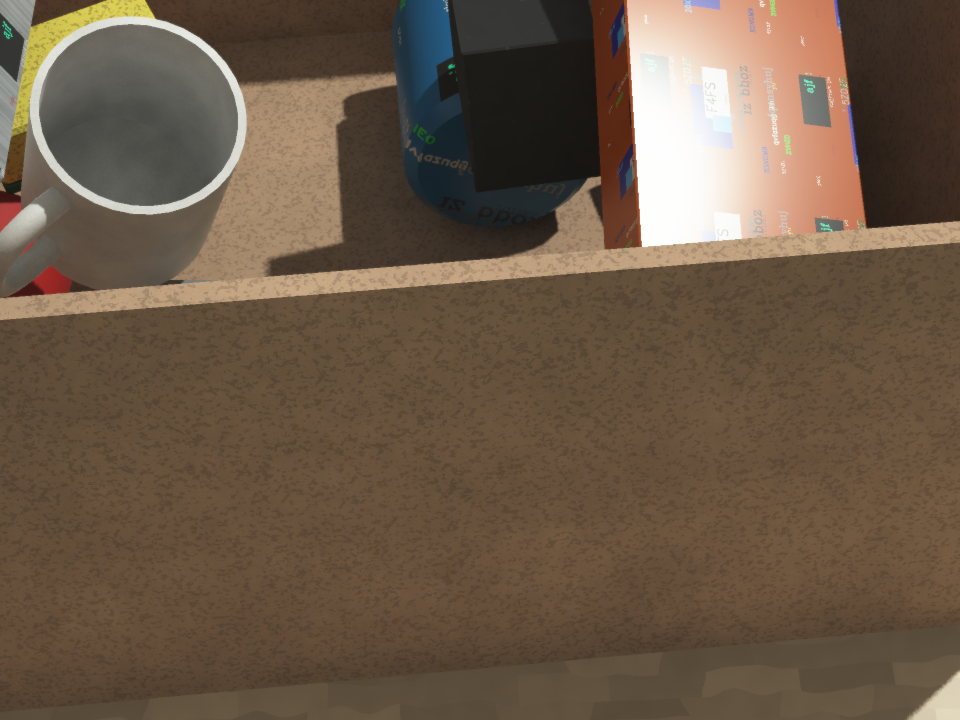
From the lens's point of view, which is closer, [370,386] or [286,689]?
[370,386]

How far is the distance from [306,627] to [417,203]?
0.267 meters

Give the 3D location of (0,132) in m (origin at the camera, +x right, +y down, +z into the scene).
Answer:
(-0.182, -0.086, 0.650)

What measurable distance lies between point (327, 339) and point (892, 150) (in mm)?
345

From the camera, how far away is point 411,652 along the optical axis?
0.655 meters

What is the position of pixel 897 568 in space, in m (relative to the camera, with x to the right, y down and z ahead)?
(0.156, 0.078, 0.641)

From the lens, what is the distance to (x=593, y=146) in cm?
69.0

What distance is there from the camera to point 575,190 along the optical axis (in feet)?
2.635

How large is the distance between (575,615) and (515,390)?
13.8cm

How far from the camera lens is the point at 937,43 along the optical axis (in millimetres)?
685

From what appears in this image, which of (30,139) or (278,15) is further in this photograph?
(278,15)

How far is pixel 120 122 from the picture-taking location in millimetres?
679

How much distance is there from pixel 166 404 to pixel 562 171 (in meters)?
0.229

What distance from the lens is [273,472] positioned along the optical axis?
0.562 m

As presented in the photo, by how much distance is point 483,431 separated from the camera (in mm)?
556

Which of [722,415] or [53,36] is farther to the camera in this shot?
[53,36]

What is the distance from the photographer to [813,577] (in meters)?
0.641

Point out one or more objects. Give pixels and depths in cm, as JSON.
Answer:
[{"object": "box", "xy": [526, 90], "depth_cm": 66.7}]
